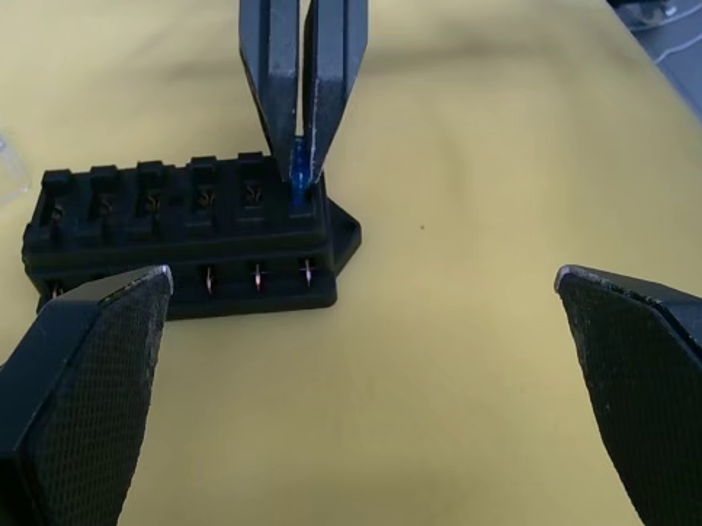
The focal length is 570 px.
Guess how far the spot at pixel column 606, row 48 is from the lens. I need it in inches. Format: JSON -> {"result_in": 9.7}
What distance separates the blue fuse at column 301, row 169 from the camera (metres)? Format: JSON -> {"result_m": 0.154}
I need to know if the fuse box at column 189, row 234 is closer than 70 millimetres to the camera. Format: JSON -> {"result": false}
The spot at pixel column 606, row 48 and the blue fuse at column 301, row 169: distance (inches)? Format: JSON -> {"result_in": 6.6}
